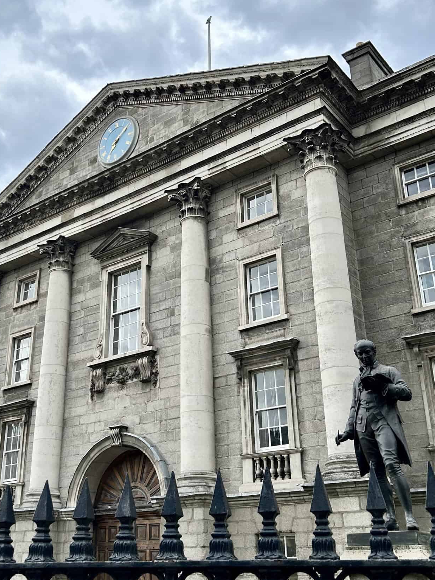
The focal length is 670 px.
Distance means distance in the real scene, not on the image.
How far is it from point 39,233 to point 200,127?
9.04 m

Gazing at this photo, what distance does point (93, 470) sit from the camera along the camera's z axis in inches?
905

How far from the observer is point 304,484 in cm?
1743

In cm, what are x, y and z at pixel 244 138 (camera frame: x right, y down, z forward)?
(88, -501, 2215)

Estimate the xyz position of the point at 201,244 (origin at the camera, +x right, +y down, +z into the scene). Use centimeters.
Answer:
(-55, -153, 2221)

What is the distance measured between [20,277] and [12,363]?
12.3 ft

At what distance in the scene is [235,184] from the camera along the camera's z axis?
74.4 feet

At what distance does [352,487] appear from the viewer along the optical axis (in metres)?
16.5

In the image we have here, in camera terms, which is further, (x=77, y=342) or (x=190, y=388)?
(x=77, y=342)

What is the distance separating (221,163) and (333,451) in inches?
403

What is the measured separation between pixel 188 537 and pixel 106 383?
647 cm

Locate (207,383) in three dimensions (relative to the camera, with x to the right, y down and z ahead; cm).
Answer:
(-31, 280, 2033)

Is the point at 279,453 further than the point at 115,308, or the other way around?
the point at 115,308

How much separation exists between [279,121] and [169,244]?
5.67 meters

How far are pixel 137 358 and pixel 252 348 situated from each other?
15.4 ft

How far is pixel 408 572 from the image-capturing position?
312 cm

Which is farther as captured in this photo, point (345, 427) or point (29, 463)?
point (29, 463)

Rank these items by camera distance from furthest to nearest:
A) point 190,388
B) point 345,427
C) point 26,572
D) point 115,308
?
point 115,308
point 190,388
point 345,427
point 26,572

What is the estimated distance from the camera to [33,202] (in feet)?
94.4

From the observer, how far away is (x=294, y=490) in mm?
17808

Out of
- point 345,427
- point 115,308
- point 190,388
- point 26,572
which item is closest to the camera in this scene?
point 26,572

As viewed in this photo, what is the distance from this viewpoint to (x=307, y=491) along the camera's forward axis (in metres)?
17.5

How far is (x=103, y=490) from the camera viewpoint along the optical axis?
921 inches
